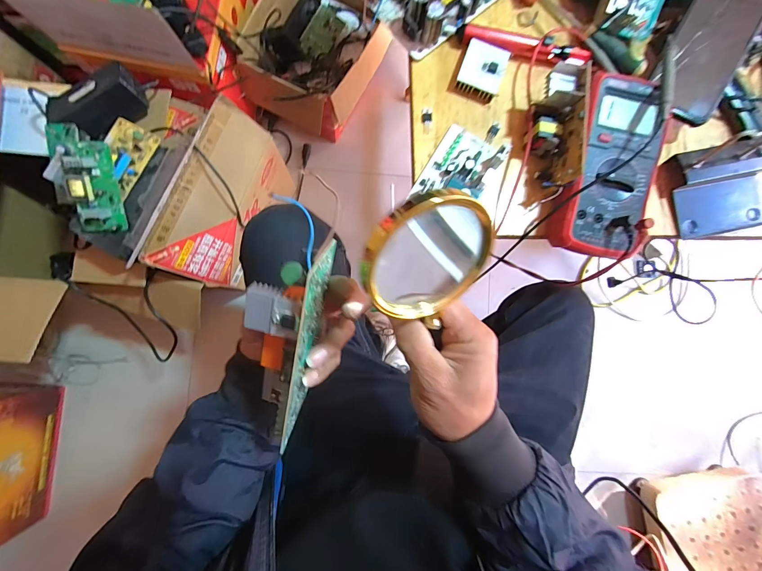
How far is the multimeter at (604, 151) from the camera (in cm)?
35.0
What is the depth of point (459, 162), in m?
0.346
